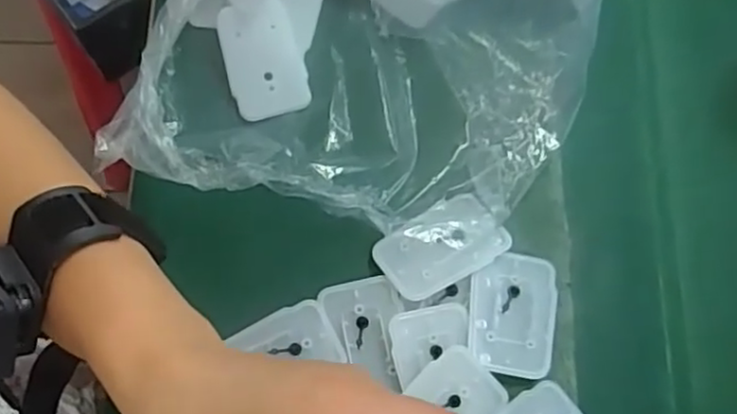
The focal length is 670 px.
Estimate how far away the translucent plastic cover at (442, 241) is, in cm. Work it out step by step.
Edge pixels: (388, 280), (493, 215)
Physical size ≈ 6.7 cm
Size in pixels = √((493 - 388)² + (280 - 215)²) = 123 px
Depth = focal length × physical size / size in pixels = 670 × 6.7 / 123 = 36.5 cm
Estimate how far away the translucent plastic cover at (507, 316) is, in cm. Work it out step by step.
Edge pixels: (512, 252), (512, 376)
Physical size ≈ 6.6 cm
Size in pixels = 376 - 252 = 124 px
Depth = focal length × physical size / size in pixels = 670 × 6.6 / 124 = 35.7 cm
